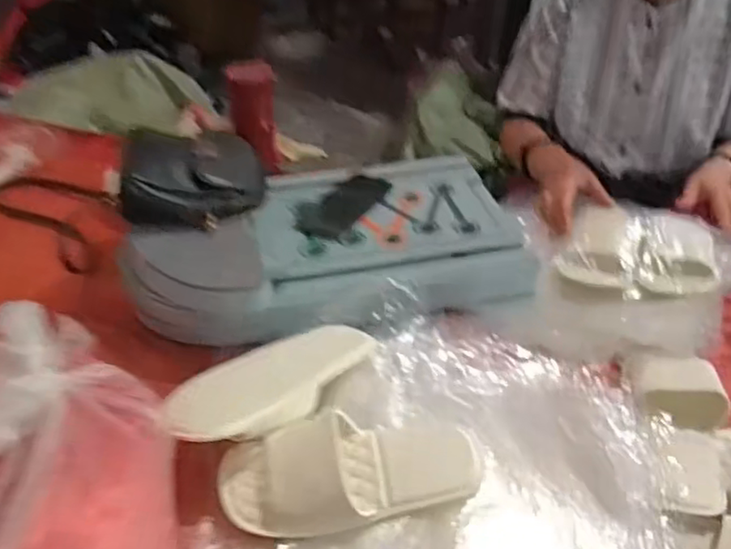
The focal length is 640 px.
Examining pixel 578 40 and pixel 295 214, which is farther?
pixel 578 40

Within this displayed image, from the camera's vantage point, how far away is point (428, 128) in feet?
5.620

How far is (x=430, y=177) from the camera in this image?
37.37 inches

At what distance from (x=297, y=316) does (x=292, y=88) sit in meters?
1.793

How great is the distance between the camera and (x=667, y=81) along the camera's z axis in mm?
1037

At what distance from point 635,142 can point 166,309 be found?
0.818 meters

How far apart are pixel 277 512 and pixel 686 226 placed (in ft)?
2.065

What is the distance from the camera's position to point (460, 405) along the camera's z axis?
0.652 meters

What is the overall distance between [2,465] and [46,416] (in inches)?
1.83

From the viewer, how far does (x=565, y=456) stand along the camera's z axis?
60.4 cm

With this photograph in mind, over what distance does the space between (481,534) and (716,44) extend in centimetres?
86.4

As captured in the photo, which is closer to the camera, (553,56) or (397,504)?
(397,504)

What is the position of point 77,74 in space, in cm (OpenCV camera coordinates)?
(-69.6, -48.4, 153.7)

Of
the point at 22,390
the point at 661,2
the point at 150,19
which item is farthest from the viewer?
the point at 150,19

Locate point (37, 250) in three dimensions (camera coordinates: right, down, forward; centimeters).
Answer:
(-46.9, -3.4, 91.3)

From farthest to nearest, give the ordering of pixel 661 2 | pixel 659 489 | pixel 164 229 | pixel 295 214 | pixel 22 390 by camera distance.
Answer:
1. pixel 661 2
2. pixel 295 214
3. pixel 164 229
4. pixel 659 489
5. pixel 22 390

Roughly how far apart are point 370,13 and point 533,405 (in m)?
2.428

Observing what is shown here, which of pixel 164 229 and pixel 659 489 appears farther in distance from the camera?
pixel 164 229

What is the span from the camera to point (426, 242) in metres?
0.836

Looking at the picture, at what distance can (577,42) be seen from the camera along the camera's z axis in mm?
1063

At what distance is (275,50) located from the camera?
2393 millimetres

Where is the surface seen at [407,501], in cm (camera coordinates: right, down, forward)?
(3.9, 21.0, 59.0)

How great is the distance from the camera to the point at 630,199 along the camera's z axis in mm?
1027
